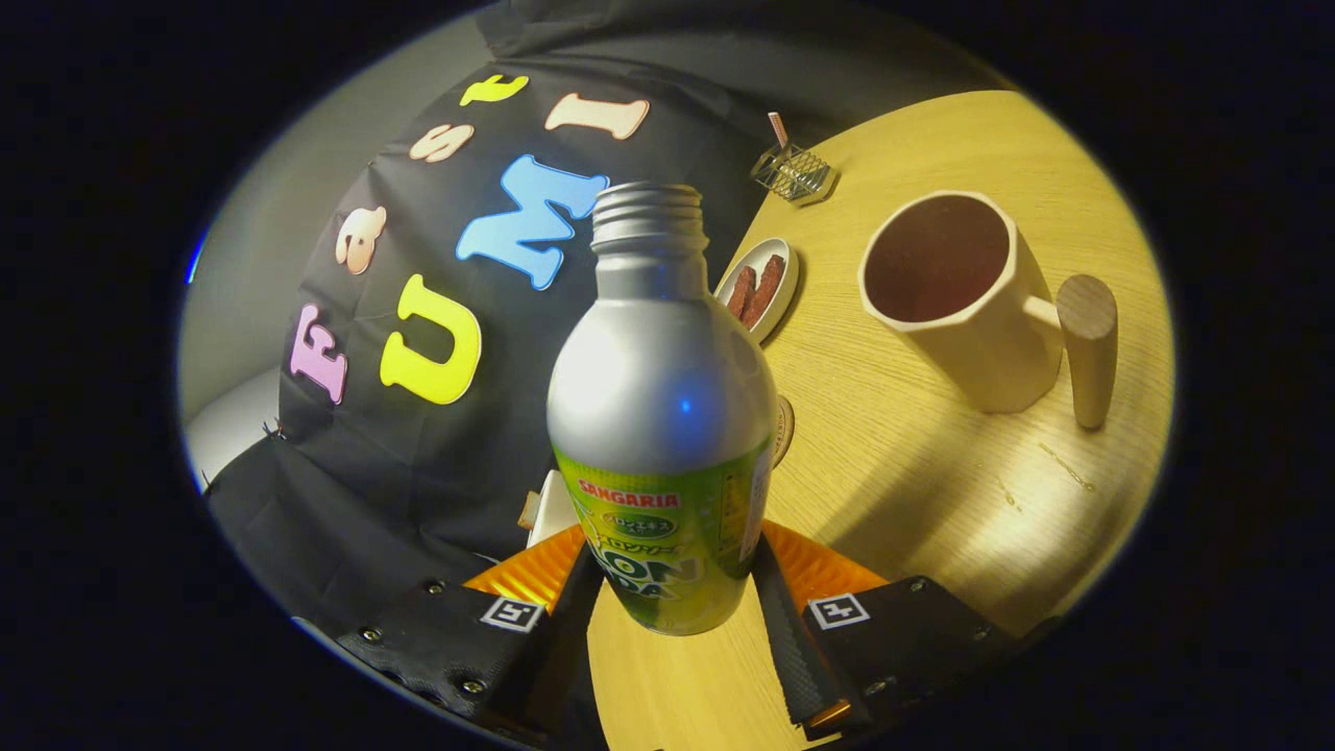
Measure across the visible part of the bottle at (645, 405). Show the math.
Real size ≈ 6.0 cm
Opposite edges: (548, 392), (776, 423)
Apparent size = sqrt((776 - 548)^2 + (423 - 392)^2) = 230 px
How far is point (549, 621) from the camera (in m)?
0.068
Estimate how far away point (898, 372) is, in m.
0.215
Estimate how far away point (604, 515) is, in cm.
8.7
